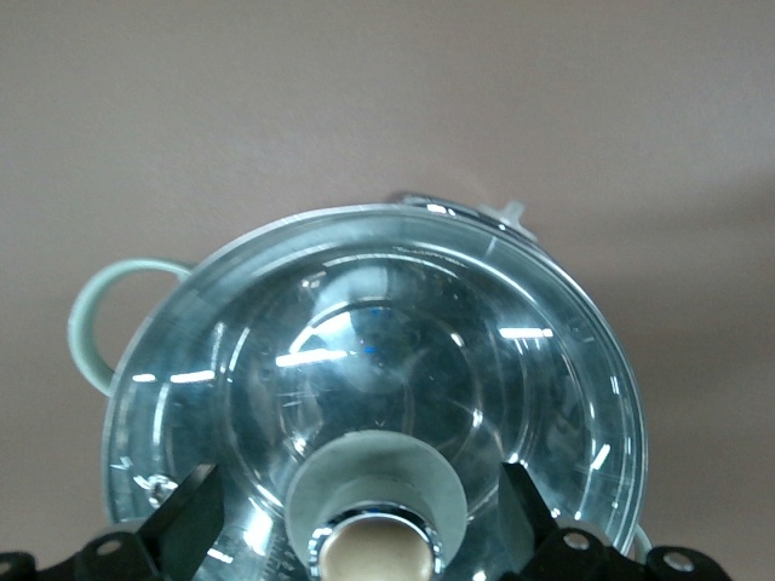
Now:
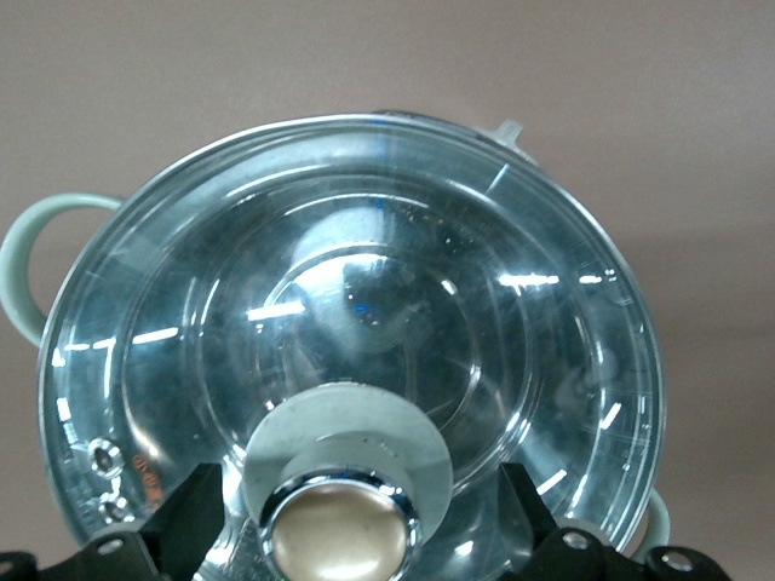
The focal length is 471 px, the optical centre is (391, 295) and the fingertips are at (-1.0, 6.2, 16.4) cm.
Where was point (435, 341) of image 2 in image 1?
[439, 385]
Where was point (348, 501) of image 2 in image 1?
[384, 532]
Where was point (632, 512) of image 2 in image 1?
[621, 544]
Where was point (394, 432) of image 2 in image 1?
[418, 472]
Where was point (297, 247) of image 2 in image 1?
[317, 301]
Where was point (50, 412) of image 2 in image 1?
[113, 451]
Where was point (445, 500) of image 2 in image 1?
[460, 531]
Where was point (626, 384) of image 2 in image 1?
[614, 427]
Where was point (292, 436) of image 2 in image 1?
[332, 476]
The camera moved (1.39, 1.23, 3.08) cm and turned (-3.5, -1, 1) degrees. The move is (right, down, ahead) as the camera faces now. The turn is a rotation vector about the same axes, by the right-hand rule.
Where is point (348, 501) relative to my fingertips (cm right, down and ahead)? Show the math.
Same point in image 1: (384, 532)
Lens distortion: small
Without the rotation = (384, 532) rotated by (3.5, 1, -1) degrees = (396, 497)
Disparity in x = 396 − 348 = 48 px
Pixels from centre = 396 − 391 = 5 px
Depth = (focal length × move right − pixels from centre × move ahead) / disparity = (471 × 1.39 − 5 × 3.08) / 48 = (654.69 − 15.4) / 48 = 639.29 / 48 = 13.3 cm
Right of the camera = (x − centre x) × depth / focal length = (348 − 391) × 13.3 / 471 = -1.2 cm
Down from the camera = (y − centre y) × depth / focal length = (501 − 295) × 13.3 / 471 = 5.8 cm
From the fingertips = (right, down, depth) − fingertips = (-1.2, 5.8, 13.3) − (-1.0, 6.2, 16.4) = (-0.2, -0.4, -3.1) cm
Is that point where the fingertips would close? maybe
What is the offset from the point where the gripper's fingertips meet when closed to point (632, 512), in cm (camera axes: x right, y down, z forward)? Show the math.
Same point in image 1: (621, 544)
Lens distortion: small
Without the rotation = (621, 544) rotated by (3.5, 1, -1) degrees = (628, 506)
Disparity in y = 506 − 512 = -6 px, too small to triangulate
Depth by eye ≈ 18.8 cm
Right of the camera ≈ 9.8 cm
Down from the camera ≈ 8.8 cm
From the fingertips = (right, down, depth) − fingertips = (9.8, 8.8, 18.8) − (-1.0, 6.2, 16.4) = (10.8, 2.6, 2.4) cm
Is that point where the fingertips would close? no
